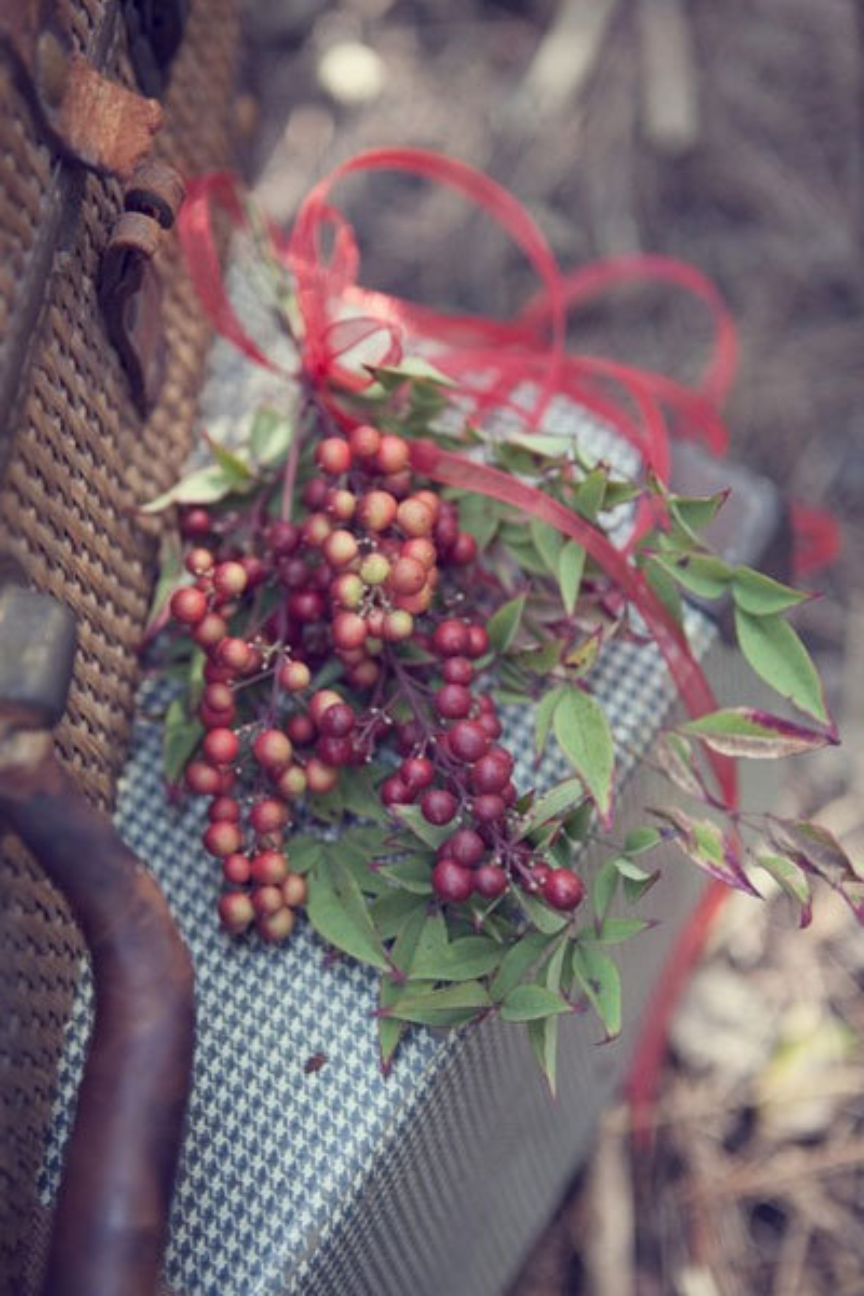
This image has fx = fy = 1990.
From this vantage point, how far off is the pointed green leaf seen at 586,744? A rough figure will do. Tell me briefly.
15 in or so.
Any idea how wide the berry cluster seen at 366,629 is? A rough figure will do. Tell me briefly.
Just about 2 in.
